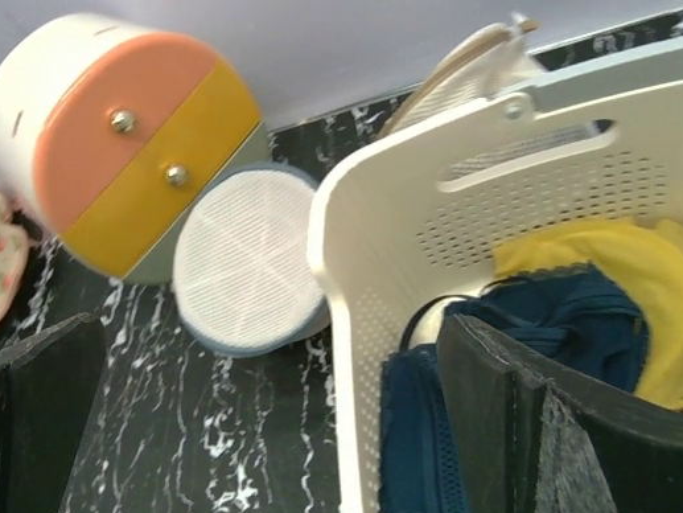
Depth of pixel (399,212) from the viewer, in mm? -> 404 millimetres
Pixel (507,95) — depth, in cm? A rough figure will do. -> 35 centimetres
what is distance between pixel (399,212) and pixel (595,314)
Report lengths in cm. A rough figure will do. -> 15 centimetres
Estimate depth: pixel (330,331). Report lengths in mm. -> 538 millimetres
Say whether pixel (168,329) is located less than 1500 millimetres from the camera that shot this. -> yes
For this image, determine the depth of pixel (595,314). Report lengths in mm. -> 396 millimetres
